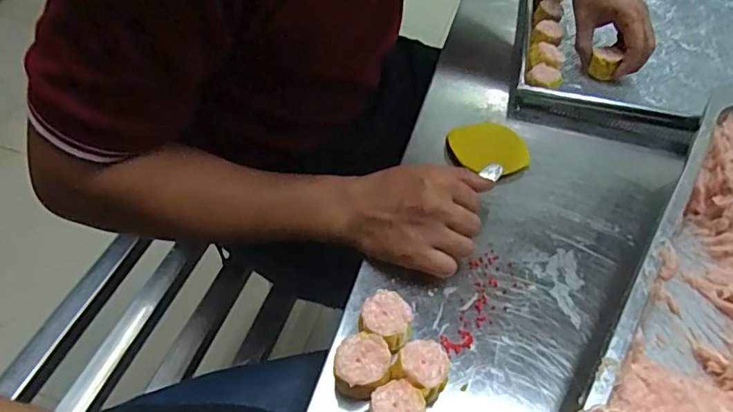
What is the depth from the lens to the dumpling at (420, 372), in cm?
38.7
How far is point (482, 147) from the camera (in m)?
0.560
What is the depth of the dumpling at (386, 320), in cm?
41.2
